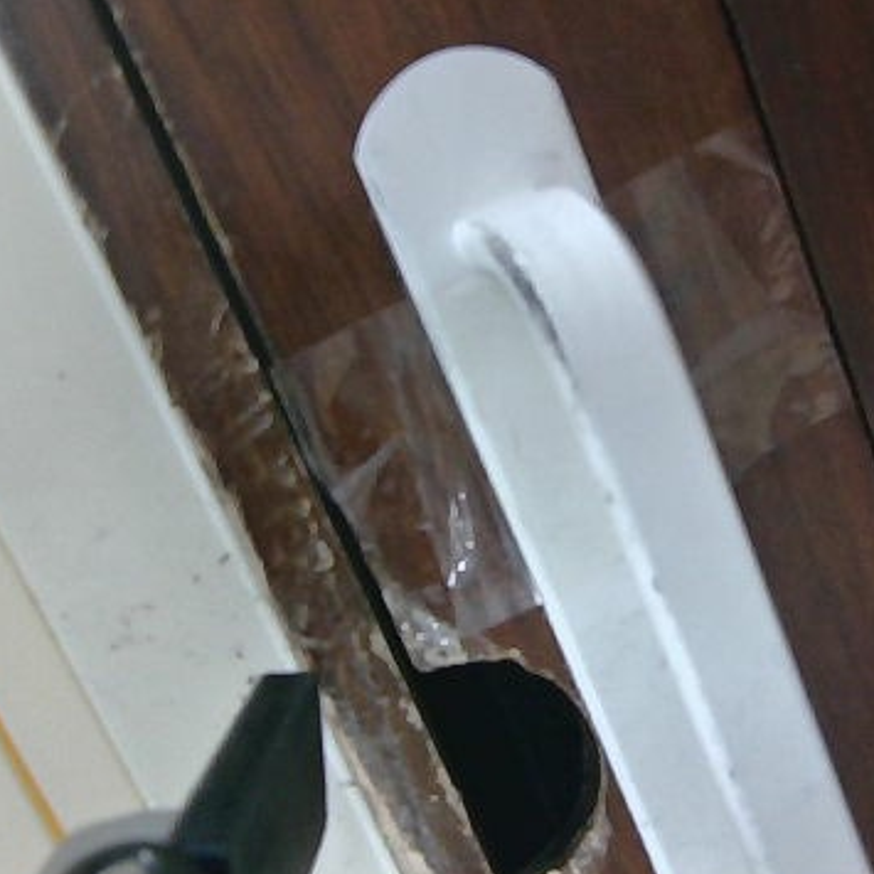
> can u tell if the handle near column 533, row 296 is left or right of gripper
left
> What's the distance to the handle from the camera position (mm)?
137 millimeters
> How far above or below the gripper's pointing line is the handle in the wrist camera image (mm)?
up 53 millimeters
